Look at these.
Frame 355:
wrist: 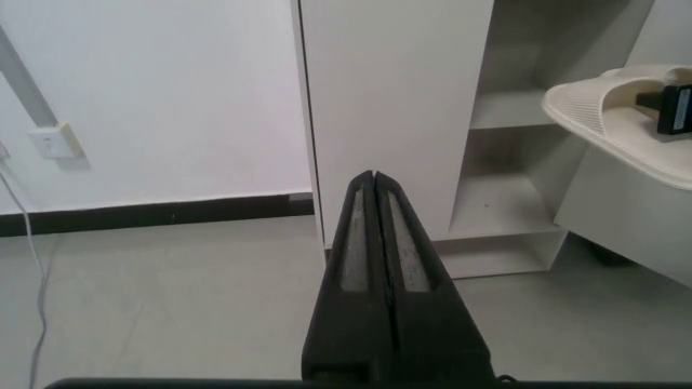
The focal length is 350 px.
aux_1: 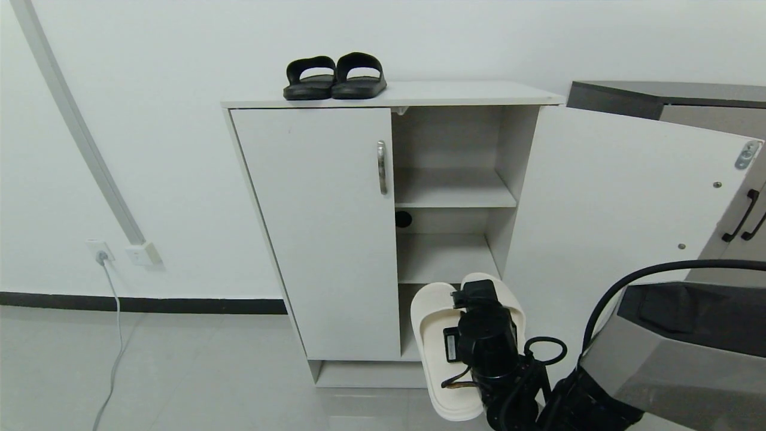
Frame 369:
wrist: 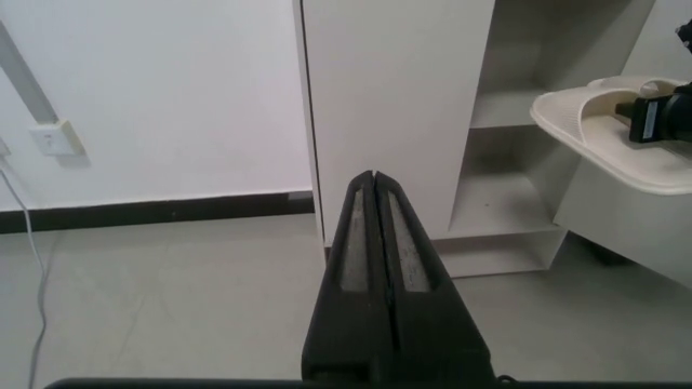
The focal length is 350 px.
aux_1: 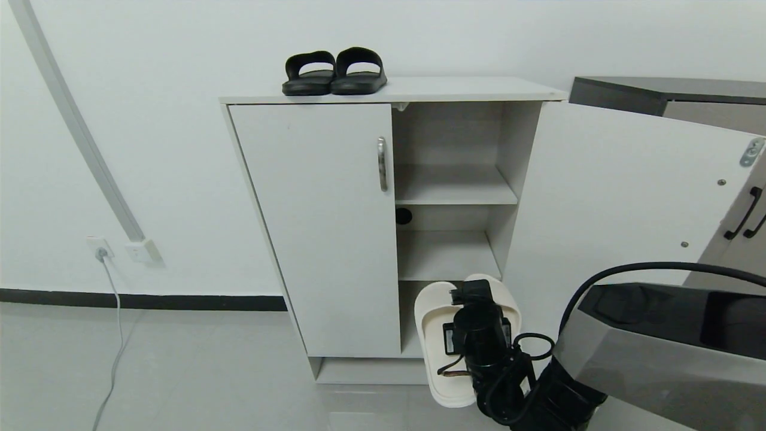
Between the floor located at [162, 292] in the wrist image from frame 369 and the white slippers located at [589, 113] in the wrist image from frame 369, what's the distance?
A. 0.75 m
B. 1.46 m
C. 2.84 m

A

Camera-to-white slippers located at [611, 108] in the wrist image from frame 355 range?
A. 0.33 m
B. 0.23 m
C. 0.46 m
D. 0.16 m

A

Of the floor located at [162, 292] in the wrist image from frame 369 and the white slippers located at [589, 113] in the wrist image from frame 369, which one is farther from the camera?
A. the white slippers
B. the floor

B

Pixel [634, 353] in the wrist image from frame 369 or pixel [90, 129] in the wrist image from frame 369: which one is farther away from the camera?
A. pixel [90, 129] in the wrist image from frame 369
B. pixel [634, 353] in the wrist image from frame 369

A

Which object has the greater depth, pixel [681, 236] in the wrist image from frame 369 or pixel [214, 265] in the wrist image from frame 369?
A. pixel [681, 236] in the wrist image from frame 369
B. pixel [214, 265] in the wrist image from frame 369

B

